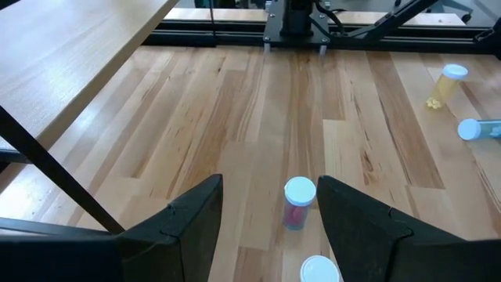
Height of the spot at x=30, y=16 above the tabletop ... 14.6 cm.
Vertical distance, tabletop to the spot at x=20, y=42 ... 14.6 cm.
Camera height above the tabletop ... 25.2 cm.
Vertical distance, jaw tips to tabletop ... 15.7 cm.
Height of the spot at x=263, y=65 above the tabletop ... 0.0 cm.
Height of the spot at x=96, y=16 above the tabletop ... 14.6 cm.
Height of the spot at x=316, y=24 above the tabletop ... 4.2 cm.
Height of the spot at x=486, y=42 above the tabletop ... 2.2 cm.
